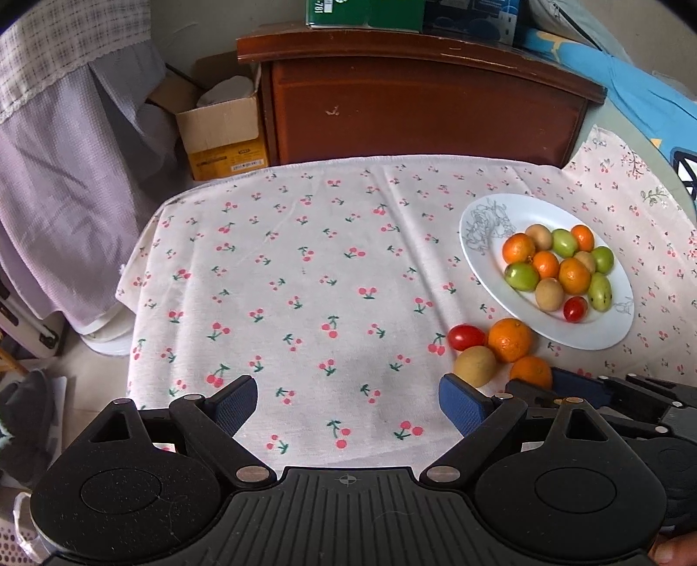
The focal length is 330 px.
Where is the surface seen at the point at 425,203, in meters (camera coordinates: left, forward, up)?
(-0.080, 0.327, 0.103)

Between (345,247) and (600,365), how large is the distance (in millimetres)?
251

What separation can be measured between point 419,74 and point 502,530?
38.9 centimetres

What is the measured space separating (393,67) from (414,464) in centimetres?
36.7

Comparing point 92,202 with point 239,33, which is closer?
point 92,202

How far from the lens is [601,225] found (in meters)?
0.339

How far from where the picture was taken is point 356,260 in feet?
0.912

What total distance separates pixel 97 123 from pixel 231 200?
0.788 feet

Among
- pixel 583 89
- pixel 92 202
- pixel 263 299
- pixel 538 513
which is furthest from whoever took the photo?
pixel 92 202

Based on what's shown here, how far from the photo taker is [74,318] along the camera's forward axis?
0.411 meters

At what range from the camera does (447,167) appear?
0.381 m

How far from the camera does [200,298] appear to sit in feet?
0.806

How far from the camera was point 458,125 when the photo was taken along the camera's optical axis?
0.354 m

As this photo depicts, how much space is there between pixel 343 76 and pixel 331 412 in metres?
0.322

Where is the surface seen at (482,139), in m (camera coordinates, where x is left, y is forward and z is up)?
(-0.179, 0.374, 0.218)

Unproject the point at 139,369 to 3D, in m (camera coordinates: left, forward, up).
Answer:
(0.157, 0.203, -0.051)

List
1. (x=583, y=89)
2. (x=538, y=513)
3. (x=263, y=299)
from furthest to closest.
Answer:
1. (x=583, y=89)
2. (x=263, y=299)
3. (x=538, y=513)

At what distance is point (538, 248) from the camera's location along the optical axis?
275mm

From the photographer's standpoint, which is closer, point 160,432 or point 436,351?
point 160,432

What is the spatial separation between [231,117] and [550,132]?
475 mm

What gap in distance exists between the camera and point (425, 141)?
1.212ft

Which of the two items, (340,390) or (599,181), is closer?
(340,390)

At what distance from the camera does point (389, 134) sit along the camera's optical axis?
0.356m
